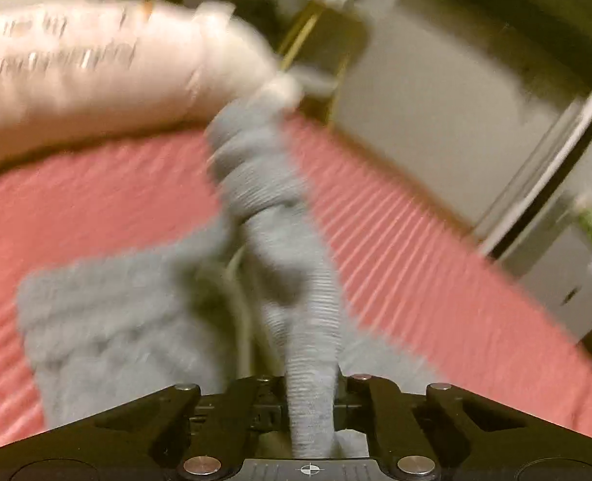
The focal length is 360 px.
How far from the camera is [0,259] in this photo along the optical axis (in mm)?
171

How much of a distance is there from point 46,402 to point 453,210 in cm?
188.8

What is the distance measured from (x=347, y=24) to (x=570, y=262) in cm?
158.5

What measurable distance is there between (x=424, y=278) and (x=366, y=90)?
1718 millimetres

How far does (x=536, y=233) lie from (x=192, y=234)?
1.465 metres

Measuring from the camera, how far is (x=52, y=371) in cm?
14.3

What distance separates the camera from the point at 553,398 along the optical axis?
0.930 ft

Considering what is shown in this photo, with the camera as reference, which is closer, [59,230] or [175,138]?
[59,230]

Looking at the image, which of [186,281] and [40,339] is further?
[186,281]

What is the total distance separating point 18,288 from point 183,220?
13.2 centimetres

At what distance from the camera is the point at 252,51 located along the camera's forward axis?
36.0 centimetres

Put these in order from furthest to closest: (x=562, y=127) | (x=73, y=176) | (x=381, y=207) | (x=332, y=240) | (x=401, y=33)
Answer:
(x=401, y=33), (x=562, y=127), (x=381, y=207), (x=332, y=240), (x=73, y=176)

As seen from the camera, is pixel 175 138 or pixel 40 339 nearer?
pixel 40 339

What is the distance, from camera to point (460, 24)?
56.54 inches

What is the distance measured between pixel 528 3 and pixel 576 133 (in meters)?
0.688

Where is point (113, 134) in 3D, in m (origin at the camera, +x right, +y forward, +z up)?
(-0.173, 0.305, 0.104)

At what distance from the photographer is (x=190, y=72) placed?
314 mm

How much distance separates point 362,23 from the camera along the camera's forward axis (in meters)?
1.688

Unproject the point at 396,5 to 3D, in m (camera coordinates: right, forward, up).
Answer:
(0.511, 1.566, 1.250)

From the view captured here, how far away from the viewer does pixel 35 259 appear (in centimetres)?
18.5

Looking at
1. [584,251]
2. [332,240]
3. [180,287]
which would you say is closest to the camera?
[180,287]

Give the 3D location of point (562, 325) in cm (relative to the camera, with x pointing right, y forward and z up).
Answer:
(108.8, 116.1, -32.1)

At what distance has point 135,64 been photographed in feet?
0.871
